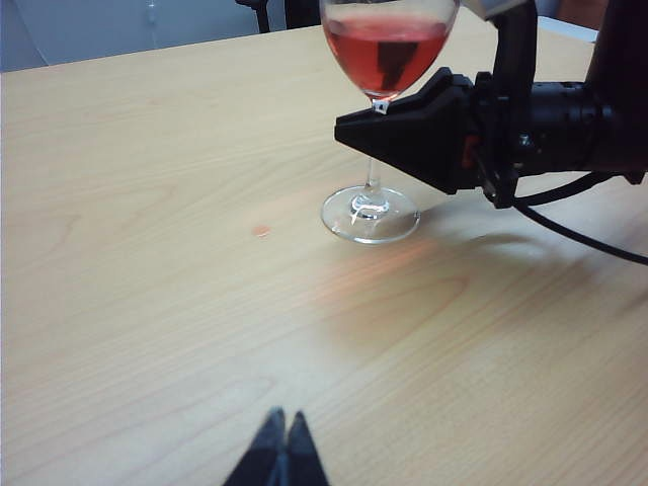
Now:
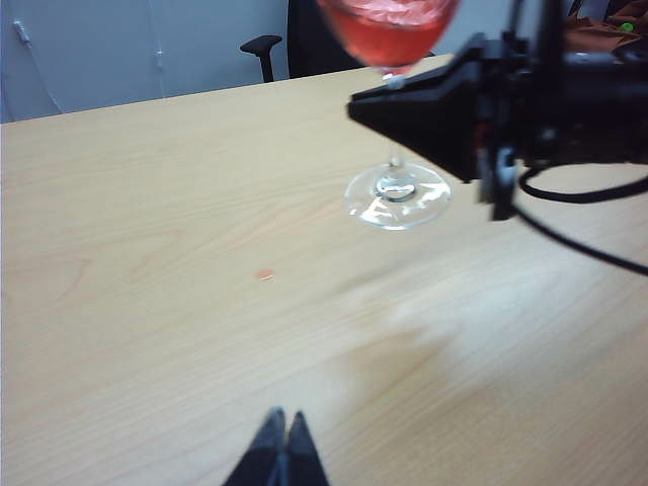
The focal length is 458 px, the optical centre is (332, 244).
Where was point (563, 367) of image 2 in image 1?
[570, 325]
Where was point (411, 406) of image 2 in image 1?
[413, 364]
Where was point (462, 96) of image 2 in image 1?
moved
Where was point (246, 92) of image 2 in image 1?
[241, 43]
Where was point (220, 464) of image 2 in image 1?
[215, 422]
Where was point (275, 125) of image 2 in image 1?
[272, 77]
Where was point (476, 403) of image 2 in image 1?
[480, 361]
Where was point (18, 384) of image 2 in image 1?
[5, 341]
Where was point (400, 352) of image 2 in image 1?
[402, 310]
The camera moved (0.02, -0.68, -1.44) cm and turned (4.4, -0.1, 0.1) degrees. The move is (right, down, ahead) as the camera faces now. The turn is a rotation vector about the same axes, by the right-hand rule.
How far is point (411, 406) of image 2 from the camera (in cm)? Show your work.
Match in image 1: (413, 364)
Lens distortion: small
With the camera's turn undone = (413, 364) rotated by (-4.4, 0.1, -0.1) degrees = (416, 402)
Shift in x = 416 − 411 = 5 px, too small to triangulate
Depth ≈ 25.4 cm
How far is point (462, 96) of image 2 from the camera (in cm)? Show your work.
Match in image 1: it moved, so can't triangulate
Depth ≈ 24.7 cm
